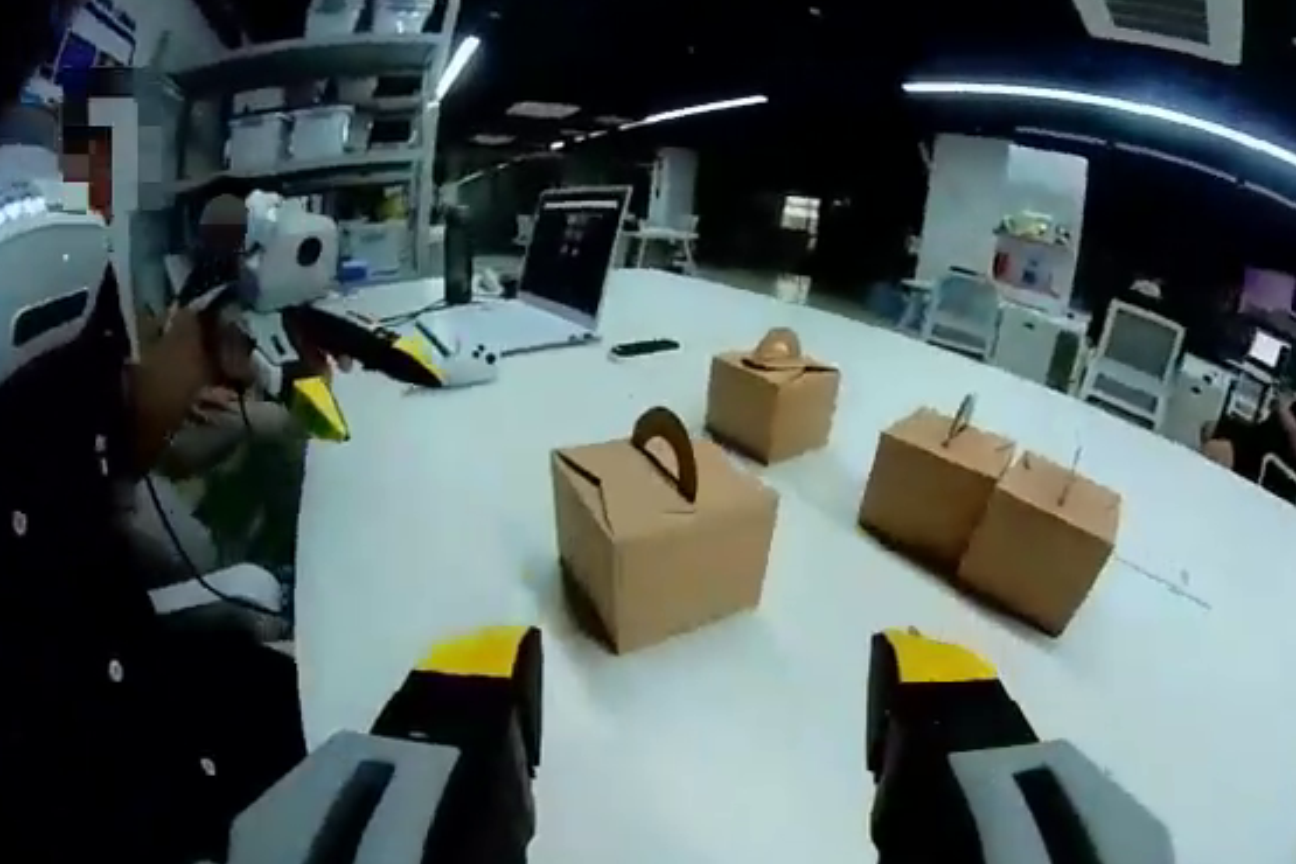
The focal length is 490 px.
1. Is the breadth of the single box smaller than 7 centimetres?
no
2. Nearer to camera: the single box, or the laptop?
the single box
3. Estimate how far the laptop at (x=568, y=262) lies from the single box at (x=774, y=398) in the physical scene.
about 58.9 centimetres
